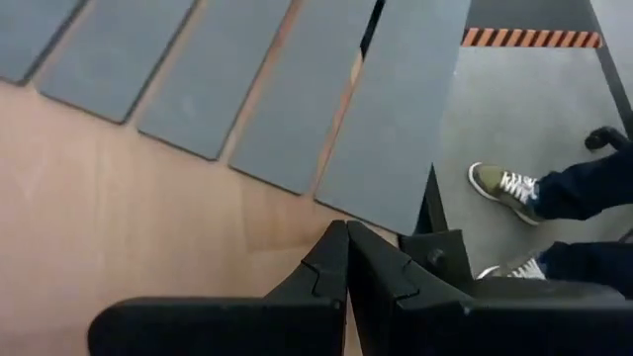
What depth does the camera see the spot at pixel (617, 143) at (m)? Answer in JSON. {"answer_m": 1.03}
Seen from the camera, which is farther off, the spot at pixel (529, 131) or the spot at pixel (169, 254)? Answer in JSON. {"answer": "spot at pixel (529, 131)"}
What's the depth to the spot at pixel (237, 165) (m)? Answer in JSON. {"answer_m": 0.11}
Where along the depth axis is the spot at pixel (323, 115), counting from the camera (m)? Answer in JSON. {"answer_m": 0.13}
